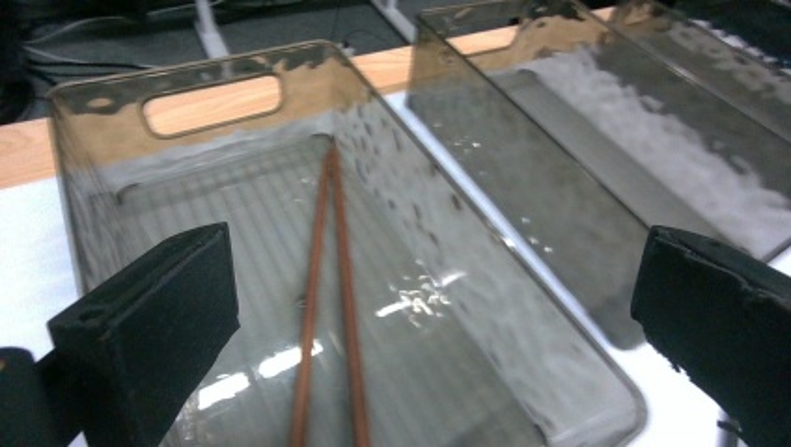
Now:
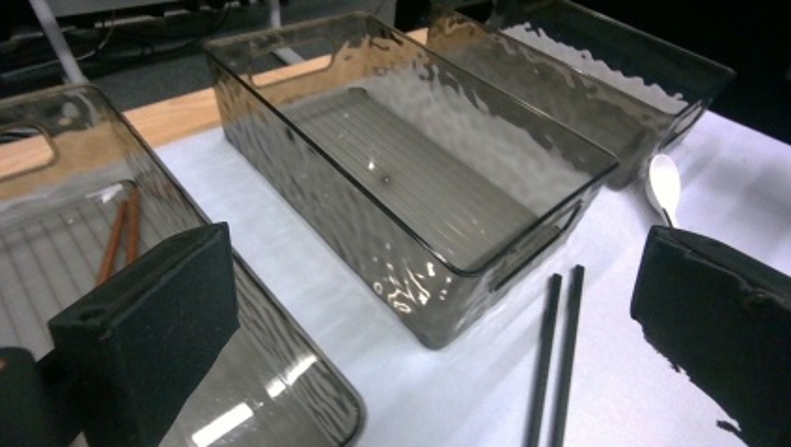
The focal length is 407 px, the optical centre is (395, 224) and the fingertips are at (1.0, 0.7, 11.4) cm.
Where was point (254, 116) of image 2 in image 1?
[461, 87]
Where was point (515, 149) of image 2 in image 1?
[716, 162]
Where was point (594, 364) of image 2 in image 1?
out of view
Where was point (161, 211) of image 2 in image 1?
[363, 168]
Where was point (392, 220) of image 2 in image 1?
[624, 213]
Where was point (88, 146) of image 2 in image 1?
[309, 98]
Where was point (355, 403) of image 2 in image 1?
[636, 395]
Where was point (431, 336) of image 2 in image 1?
[621, 334]
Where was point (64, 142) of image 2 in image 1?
[293, 92]
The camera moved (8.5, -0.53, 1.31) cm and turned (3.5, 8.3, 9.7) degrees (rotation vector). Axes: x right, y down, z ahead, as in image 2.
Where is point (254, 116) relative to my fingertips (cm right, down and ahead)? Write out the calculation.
Match in image 1: (461, 87)
Lens distortion: small
Without the rotation = (461, 87) rotated by (-3.5, -8.3, -9.7) degrees = (380, 111)
Parallax in x = 380 − 254 = 126 px
Pixels from centre = 380 − 395 = -15 px
Depth = (focal length × move right − pixels from centre × move ahead) / parallax = (407 × 8.5 − (-15) × 1.31) / 126 = (3459.5 − (-19.65)) / 126 = 3479.15 / 126 = 27.6 cm
Right of the camera = (x − centre x) × depth / focal length = (254 − 395) × 27.6 / 407 = -9.6 cm
Down from the camera = (y − centre y) × depth / focal length = (116 − 224) × 27.6 / 407 = -7.3 cm
From the fingertips = (right, down, depth) − fingertips = (-9.6, -7.3, 27.6) − (1.0, 0.7, 11.4) = (-10.6, -8.0, 16.2) cm
Between the fingers? no
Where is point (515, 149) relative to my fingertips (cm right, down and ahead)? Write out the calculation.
Match in image 1: (716, 162)
Lens distortion: small
Without the rotation = (716, 162) rotated by (-3.5, -8.3, -9.7) degrees = (616, 149)
Parallax in x = 616 − 515 = 101 px
Pixels from centre = 616 − 395 = 221 px
Depth = (focal length × move right − pixels from centre × move ahead) / parallax = (407 × 8.5 − 221 × 1.31) / 101 = (3459.5 − 289.51) / 101 = 3169.99 / 101 = 31.4 cm
Right of the camera = (x − centre x) × depth / focal length = (515 − 395) × 31.4 / 407 = 9.3 cm
Down from the camera = (y − centre y) × depth / focal length = (149 − 224) × 31.4 / 407 = -5.8 cm
From the fingertips = (right, down, depth) − fingertips = (9.3, -5.8, 31.4) − (1.0, 0.7, 11.4) = (8.3, -6.5, 20.0) cm
Between the fingers? no
